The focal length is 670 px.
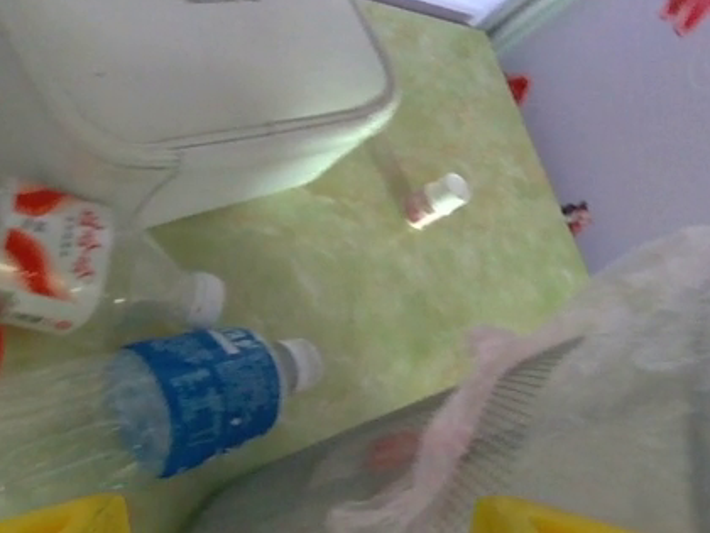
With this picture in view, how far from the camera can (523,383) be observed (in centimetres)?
18.2

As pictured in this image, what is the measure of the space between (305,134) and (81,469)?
0.219 meters

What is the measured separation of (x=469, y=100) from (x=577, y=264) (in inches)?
8.22

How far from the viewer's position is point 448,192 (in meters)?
0.532

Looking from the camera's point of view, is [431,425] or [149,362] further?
[149,362]

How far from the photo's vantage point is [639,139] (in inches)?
29.47

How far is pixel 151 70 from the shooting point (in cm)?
32.1

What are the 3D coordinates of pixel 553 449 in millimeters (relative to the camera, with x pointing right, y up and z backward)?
(45, -42, -156)

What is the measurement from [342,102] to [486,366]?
0.829ft

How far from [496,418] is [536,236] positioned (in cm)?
54.1

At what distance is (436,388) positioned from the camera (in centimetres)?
50.8

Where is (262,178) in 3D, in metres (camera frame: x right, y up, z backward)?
(-0.058, 0.055, -0.413)

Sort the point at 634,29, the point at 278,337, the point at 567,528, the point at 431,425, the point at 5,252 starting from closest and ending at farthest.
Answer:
the point at 567,528, the point at 431,425, the point at 5,252, the point at 278,337, the point at 634,29

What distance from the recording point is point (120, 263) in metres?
0.302

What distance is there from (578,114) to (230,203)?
512 mm

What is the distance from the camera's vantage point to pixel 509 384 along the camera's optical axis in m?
0.187

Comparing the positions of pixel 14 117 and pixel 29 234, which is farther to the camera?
pixel 14 117

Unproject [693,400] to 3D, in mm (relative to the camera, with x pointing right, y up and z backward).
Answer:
(66, -26, -136)

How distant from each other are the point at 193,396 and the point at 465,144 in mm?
453

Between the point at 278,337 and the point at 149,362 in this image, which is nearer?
the point at 149,362

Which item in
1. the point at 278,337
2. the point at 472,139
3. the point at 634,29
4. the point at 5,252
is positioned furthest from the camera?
the point at 634,29

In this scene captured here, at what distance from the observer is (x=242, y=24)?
0.379 m

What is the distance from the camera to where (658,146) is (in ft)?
2.419
